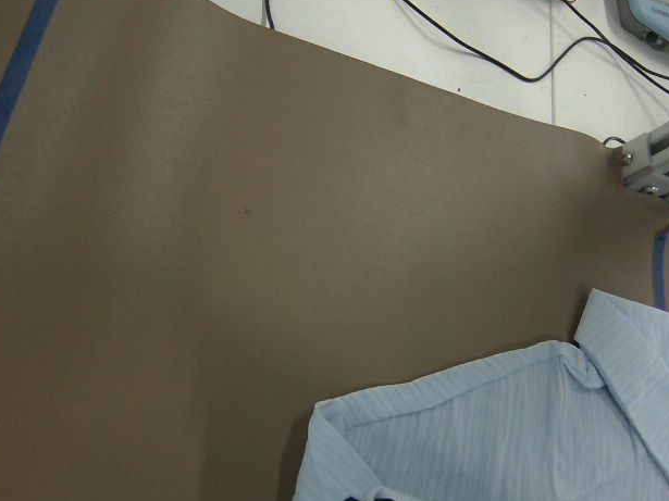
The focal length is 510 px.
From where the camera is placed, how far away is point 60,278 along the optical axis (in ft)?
0.726

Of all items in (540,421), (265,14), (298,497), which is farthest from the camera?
(265,14)

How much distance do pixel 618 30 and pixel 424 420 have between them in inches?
21.84

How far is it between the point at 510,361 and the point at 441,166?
121 millimetres

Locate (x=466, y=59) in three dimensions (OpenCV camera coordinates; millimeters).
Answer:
(127, -185, 492)

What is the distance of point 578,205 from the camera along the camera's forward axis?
1.100 ft

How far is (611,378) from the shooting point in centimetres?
29.4

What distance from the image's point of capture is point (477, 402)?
269 mm

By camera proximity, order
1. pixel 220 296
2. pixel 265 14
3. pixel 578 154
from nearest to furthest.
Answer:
pixel 220 296 < pixel 578 154 < pixel 265 14

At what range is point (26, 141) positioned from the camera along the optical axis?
234 mm

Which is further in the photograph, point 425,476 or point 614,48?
point 614,48

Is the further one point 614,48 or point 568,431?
point 614,48

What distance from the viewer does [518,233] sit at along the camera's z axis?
1.027 feet

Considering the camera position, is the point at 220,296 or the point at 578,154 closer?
the point at 220,296

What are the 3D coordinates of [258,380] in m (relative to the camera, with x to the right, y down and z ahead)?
(-0.036, 0.061, 0.236)

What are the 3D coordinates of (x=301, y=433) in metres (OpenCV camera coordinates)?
(-0.015, 0.085, 0.235)

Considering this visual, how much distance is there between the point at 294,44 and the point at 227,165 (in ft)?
0.302

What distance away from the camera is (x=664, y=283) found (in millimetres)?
341

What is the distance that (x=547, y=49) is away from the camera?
1.761ft

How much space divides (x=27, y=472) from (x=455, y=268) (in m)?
0.225

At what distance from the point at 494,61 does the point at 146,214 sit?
1.309 feet

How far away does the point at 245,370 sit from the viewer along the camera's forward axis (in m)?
0.236
